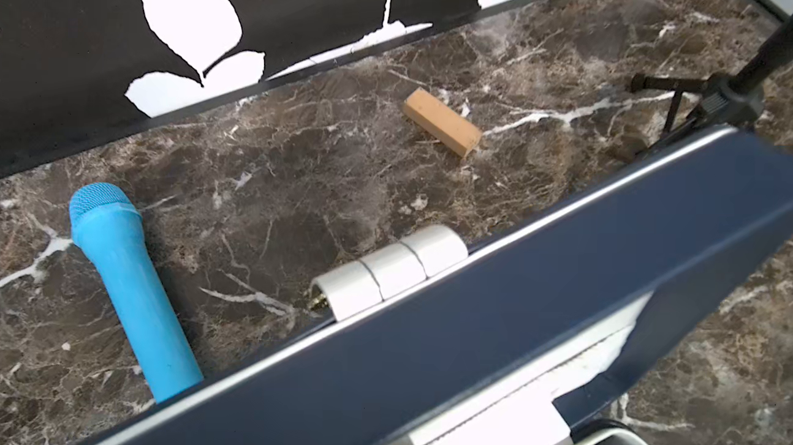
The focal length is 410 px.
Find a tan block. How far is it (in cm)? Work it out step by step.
Location: (443, 124)
Edge pixels: (408, 96), (475, 147)
Apparent size = √((475 − 408)² + (147 − 96)²) = 84 px
Actual size ≈ 7.7 cm
Depth = focal length × actual size / apparent size = 410 × 7.7 / 84 = 37.6 cm
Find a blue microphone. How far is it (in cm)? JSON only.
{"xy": [136, 289], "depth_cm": 29.4}
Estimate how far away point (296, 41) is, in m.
0.41
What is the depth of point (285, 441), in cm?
7.4
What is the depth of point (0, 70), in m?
0.33
